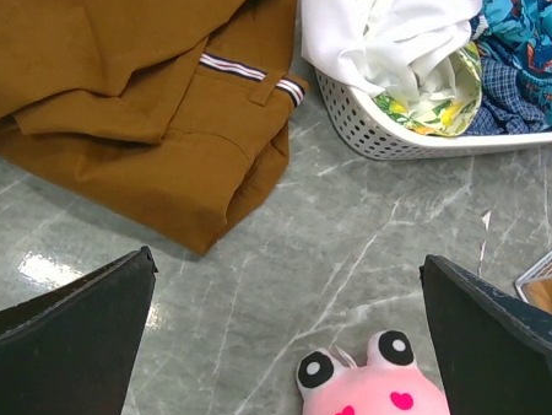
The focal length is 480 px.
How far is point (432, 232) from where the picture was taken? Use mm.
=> 471
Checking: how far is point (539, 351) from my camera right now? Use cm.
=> 7.3
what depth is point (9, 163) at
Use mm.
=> 365
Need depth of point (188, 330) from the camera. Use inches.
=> 14.4
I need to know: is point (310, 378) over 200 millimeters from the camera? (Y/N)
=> Y
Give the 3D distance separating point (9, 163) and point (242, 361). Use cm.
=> 22.8
